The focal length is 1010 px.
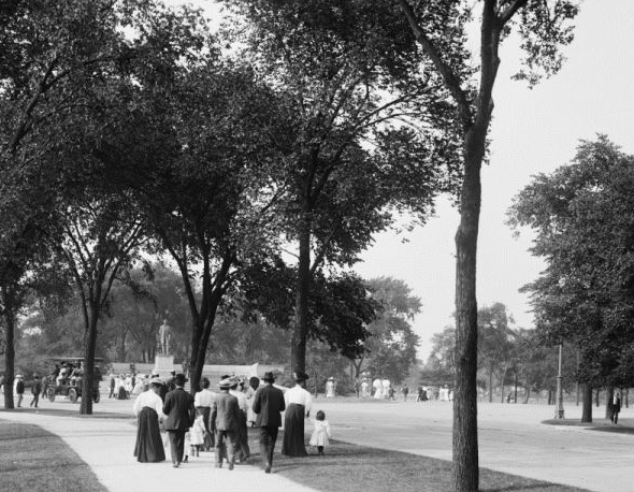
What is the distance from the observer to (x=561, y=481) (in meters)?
16.8

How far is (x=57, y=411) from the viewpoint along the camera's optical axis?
42.5 m

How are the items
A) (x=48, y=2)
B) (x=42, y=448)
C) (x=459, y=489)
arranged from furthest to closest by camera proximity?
1. (x=42, y=448)
2. (x=48, y=2)
3. (x=459, y=489)

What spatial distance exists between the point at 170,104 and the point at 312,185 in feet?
13.5

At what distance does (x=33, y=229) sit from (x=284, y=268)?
945cm

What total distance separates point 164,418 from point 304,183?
7666 millimetres

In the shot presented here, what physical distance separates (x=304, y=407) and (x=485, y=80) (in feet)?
29.3

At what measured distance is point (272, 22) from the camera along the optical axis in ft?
79.3

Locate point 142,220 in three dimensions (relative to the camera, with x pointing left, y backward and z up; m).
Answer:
(5.58, -31.98, 0.81)

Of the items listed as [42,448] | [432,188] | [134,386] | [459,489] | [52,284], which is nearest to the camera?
[459,489]

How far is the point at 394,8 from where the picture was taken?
22.8 m

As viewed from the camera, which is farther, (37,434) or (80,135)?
(37,434)

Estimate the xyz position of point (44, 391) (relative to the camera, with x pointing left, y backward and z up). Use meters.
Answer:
(16.81, -61.85, -8.98)

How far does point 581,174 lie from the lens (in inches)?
1964

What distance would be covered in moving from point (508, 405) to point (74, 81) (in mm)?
60310

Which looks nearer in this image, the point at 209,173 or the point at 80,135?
the point at 80,135

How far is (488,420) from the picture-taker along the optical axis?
145 ft

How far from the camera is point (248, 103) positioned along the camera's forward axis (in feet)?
79.4

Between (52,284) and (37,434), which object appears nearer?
(37,434)

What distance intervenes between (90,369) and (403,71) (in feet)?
69.7

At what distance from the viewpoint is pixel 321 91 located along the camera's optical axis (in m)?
23.3

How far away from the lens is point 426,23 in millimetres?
22346

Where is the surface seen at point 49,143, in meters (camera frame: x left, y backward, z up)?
(5.01, -18.71, 1.93)
